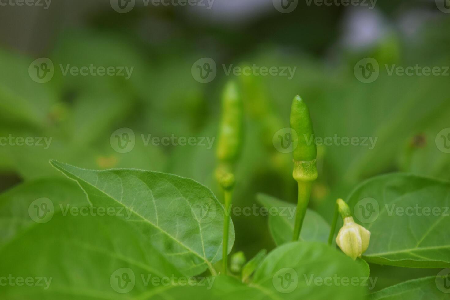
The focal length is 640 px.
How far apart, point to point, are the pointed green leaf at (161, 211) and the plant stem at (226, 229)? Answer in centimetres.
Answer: 1.6 centimetres
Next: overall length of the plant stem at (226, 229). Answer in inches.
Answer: 0.7 inches
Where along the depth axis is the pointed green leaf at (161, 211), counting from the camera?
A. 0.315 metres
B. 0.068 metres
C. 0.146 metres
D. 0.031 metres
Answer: C
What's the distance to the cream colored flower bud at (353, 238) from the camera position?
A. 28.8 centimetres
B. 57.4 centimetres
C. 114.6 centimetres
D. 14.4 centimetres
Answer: D
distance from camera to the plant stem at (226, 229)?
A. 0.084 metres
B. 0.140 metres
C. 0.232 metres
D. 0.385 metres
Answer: B
